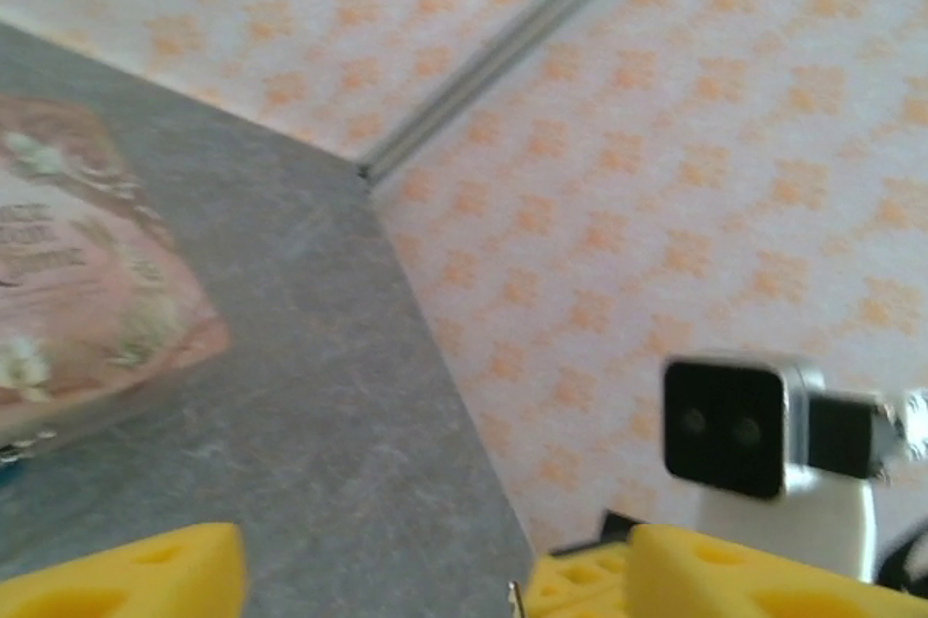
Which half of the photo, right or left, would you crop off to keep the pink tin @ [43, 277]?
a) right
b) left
a
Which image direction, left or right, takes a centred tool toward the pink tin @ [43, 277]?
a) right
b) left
b
